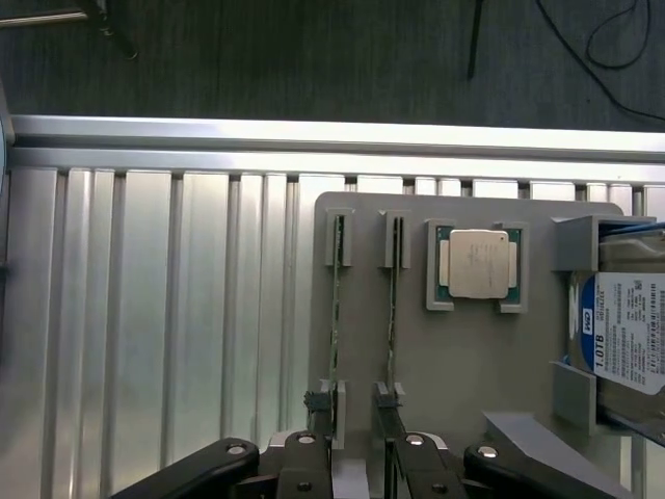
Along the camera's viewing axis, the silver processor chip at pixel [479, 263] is 257 mm out.
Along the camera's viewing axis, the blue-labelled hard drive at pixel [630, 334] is 209 mm out.
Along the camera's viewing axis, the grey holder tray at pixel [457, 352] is 267 mm out.
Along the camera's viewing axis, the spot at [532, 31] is 1176 mm out.
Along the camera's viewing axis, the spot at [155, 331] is 275 mm out.
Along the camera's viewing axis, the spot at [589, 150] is 284 mm out.
